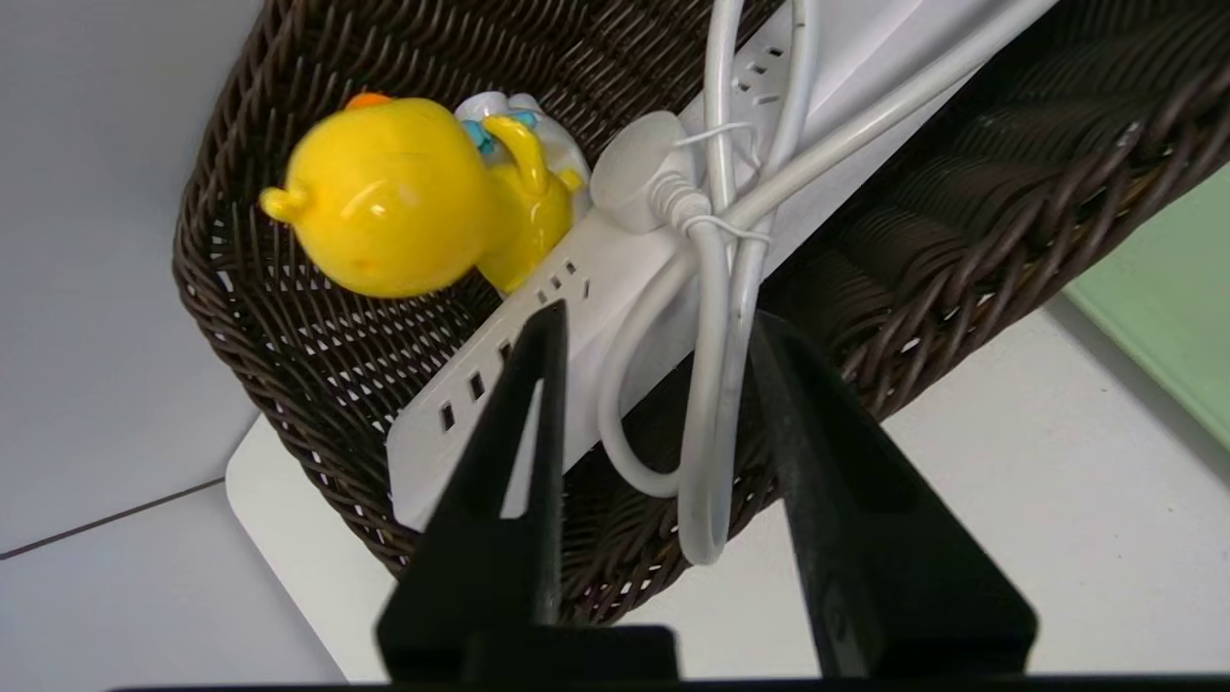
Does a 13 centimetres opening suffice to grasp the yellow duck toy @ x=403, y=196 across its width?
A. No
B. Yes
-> B. Yes
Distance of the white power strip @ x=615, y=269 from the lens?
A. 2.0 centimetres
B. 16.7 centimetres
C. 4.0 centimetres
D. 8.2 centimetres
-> B. 16.7 centimetres
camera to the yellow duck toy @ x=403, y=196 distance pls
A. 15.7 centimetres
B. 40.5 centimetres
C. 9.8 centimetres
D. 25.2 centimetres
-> A. 15.7 centimetres
